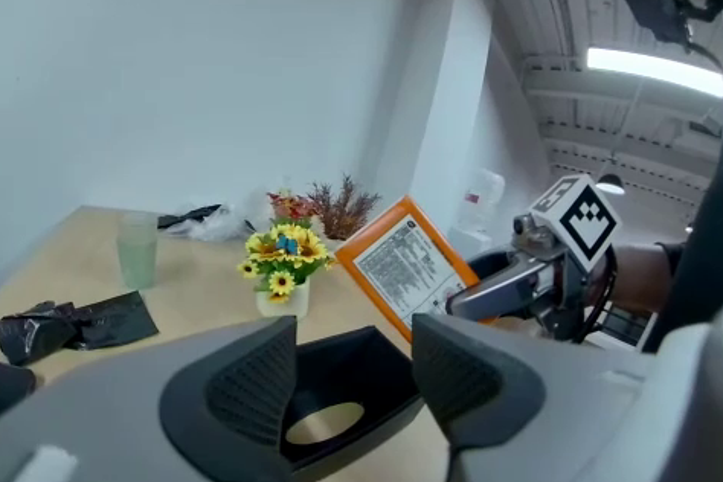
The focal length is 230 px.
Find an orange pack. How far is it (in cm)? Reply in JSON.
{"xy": [397, 260], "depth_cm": 20.0}
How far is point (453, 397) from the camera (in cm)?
6.3
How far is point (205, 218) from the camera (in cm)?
65.4
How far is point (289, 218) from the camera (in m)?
0.64
